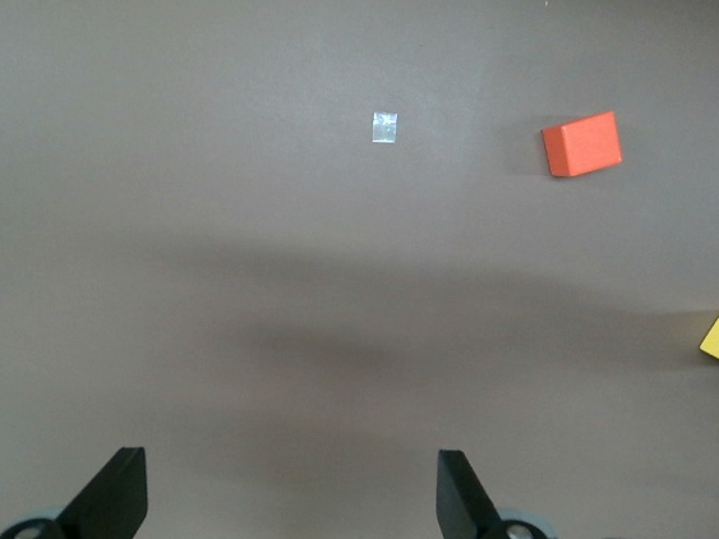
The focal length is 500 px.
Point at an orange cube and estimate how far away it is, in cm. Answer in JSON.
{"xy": [582, 146], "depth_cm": 46.4}
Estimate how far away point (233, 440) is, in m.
0.597
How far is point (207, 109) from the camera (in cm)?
51.6
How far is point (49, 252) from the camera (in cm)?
55.8
